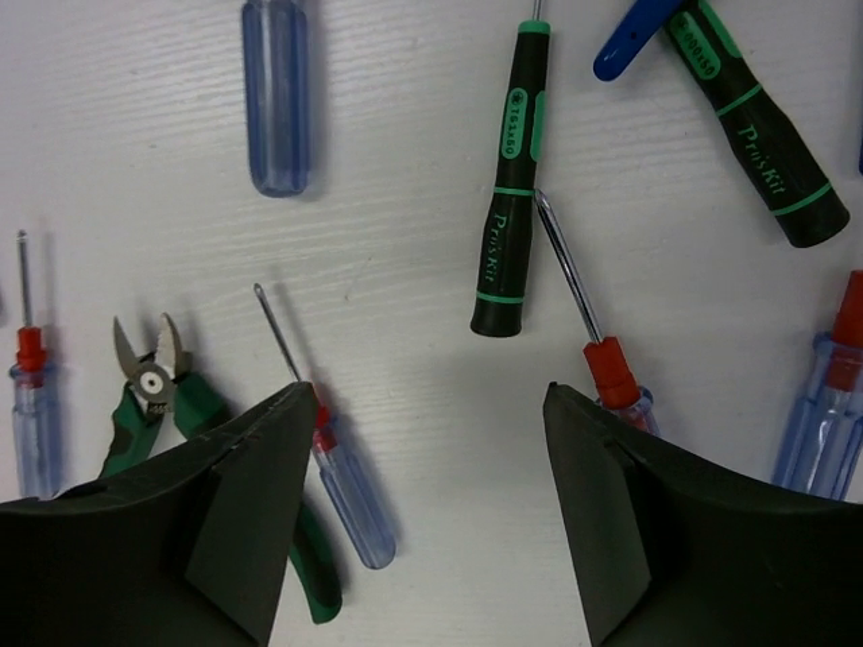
- To reach the thicker black-and-green handle from the image centre, should the gripper move towards or away from the image's left edge? Answer in JSON.
- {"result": "away from"}
- If air were blown at the thicker black-and-green handle from the outside inward toward the photo's middle, which way would the thicker black-and-green handle be pushed, right or left? Answer in JSON.
- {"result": "left"}
